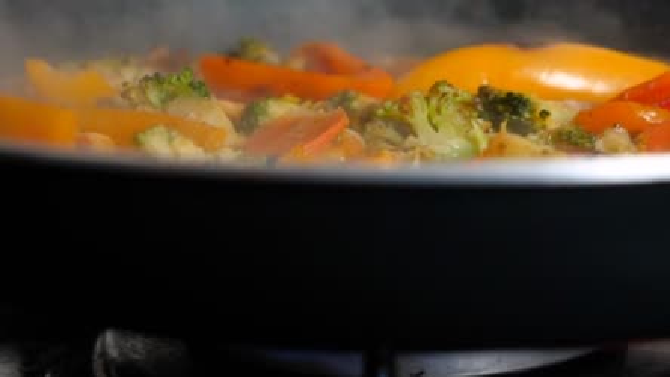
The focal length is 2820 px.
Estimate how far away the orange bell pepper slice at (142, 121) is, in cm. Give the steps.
Edge pixels: (79, 123), (228, 136)
Physical span ≈ 3.3 cm
Apparent span = √((228 − 79)² + (136 − 123)²) = 150 px
Depth = focal length × physical span ÷ apparent span = 2820 × 3.3 ÷ 150 = 62.0 cm
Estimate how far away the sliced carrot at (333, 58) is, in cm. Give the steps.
Edge pixels: (294, 54), (372, 66)
Physical span ≈ 2.1 cm
Apparent span = √((372 − 294)² + (66 − 54)²) = 79 px
Depth = focal length × physical span ÷ apparent span = 2820 × 2.1 ÷ 79 = 75.0 cm
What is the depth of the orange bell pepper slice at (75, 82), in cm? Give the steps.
Edge pixels: (26, 76), (115, 93)
Physical span ≈ 2.2 cm
Apparent span = √((115 − 26)² + (93 − 76)²) = 91 px
Depth = focal length × physical span ÷ apparent span = 2820 × 2.2 ÷ 91 = 68.2 cm
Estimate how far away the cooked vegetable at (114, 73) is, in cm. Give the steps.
Edge pixels: (80, 67), (150, 61)
Physical span ≈ 1.8 cm
Apparent span = √((150 − 80)² + (67 − 61)²) = 70 px
Depth = focal length × physical span ÷ apparent span = 2820 × 1.8 ÷ 70 = 72.5 cm
